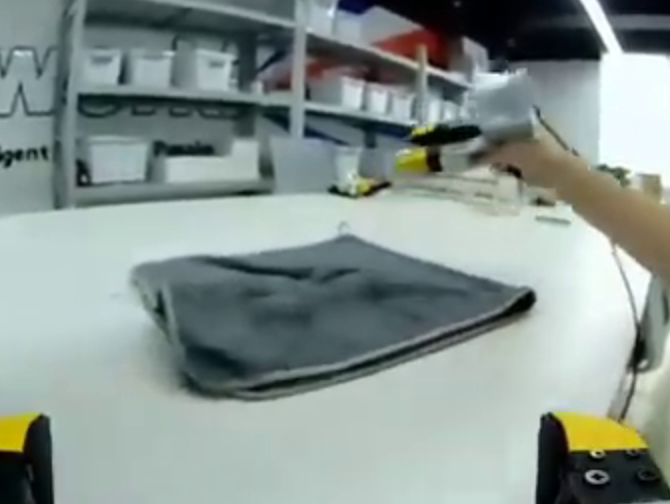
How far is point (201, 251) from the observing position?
0.632 m

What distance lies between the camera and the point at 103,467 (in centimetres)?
17.3

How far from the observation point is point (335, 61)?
373.7cm

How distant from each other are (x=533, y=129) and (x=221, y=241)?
0.512 meters

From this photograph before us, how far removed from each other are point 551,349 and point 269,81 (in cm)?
337.7

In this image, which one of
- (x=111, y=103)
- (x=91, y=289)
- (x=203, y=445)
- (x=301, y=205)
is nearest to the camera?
(x=203, y=445)

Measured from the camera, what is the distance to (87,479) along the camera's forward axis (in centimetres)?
16.2

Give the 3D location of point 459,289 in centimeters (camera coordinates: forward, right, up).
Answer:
(45.8, 13.8, -4.1)

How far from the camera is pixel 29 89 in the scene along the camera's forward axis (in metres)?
2.007

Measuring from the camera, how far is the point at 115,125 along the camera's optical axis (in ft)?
8.209

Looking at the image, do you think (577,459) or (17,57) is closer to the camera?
(577,459)

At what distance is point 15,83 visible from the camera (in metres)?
1.929

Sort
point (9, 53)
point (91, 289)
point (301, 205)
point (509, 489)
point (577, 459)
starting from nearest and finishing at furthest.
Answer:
point (577, 459), point (509, 489), point (91, 289), point (301, 205), point (9, 53)

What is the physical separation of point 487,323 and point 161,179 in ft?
8.222

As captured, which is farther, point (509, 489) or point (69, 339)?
point (69, 339)

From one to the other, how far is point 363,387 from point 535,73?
263.07 inches

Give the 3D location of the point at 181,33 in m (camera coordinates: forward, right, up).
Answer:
(2.677, -1.104, 1.612)

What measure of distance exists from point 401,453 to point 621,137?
20.411 ft

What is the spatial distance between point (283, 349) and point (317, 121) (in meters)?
3.748

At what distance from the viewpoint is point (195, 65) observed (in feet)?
7.339

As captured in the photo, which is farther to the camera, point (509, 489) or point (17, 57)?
point (17, 57)

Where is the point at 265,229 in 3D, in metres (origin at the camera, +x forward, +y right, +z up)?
(0.835, -0.138, 0.046)

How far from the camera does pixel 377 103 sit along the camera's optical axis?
349.5 centimetres
